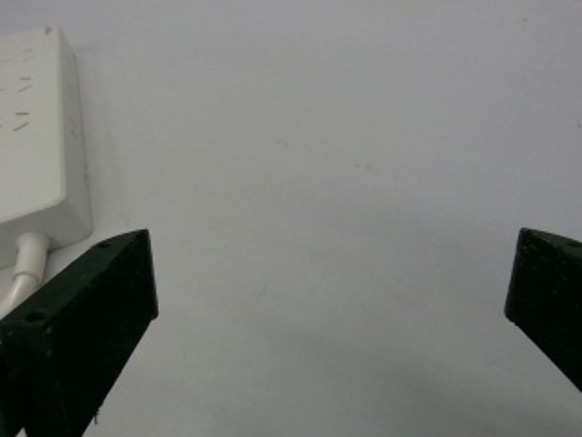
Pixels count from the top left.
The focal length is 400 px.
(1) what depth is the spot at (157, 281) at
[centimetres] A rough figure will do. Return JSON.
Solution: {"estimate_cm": 16}
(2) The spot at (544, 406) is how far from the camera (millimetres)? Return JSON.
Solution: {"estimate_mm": 116}
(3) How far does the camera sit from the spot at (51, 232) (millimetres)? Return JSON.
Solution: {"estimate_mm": 170}
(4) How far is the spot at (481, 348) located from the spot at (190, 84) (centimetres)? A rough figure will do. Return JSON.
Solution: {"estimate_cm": 23}
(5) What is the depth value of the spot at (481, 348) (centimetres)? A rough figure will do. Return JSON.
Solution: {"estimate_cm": 13}
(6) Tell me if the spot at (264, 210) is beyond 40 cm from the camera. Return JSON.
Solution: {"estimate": false}
